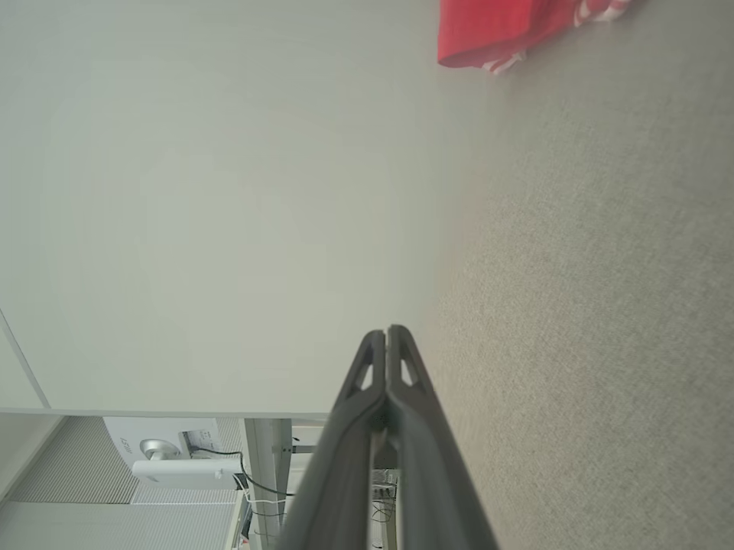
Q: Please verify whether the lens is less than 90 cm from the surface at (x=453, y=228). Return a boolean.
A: true
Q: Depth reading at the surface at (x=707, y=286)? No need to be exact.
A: ~12 cm
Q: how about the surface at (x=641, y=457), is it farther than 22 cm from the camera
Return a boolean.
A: false
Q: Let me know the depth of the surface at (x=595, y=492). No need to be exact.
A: ~15 cm
